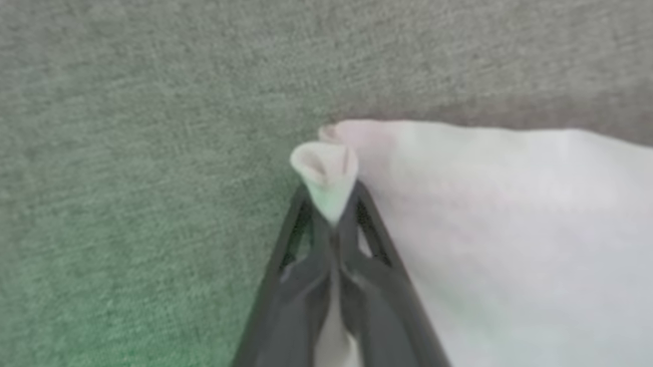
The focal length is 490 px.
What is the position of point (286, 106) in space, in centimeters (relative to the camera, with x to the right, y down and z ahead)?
(-0.9, -1.7, 10.6)

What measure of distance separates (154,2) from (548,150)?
0.296ft

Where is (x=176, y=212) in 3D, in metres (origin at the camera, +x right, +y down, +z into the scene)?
(-0.032, 0.006, 0.106)

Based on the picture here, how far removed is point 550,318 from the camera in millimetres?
106

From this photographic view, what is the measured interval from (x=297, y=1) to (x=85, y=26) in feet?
0.149

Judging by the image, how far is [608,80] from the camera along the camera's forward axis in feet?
0.354

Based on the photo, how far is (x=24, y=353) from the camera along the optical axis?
11.0 centimetres

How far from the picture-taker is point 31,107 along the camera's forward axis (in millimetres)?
102

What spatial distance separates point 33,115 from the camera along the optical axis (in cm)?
10.3

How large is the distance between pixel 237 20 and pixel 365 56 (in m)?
0.029

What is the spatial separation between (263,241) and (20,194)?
0.052m

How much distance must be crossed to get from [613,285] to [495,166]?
3.9 centimetres

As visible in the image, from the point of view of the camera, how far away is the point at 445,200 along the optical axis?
0.102 m

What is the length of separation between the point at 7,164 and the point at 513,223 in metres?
0.108

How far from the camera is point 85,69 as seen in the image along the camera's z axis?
102 mm

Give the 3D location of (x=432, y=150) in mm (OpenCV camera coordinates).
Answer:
(22, -7, 101)

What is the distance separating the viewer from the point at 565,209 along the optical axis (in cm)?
10.6

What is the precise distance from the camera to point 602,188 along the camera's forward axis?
106mm
